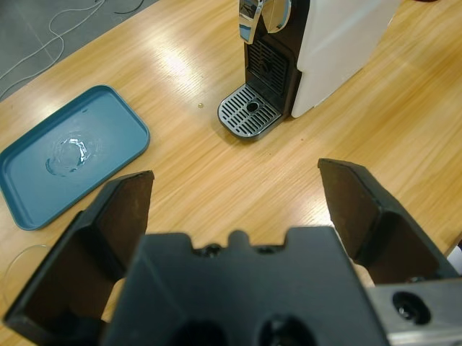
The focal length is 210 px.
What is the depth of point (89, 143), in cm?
35.5
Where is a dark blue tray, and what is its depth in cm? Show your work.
Location: (95, 135)
Edge pixels: (6, 201), (130, 108)
Size in the image = √((130 - 6)² + (201 - 108)²) = 155 px
Real size ≈ 24.1 cm
Distance from the camera = focal length × real size / size in the image = 210 × 24.1 / 155 = 32.7 cm
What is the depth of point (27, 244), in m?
0.309
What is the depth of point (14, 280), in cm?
29.3
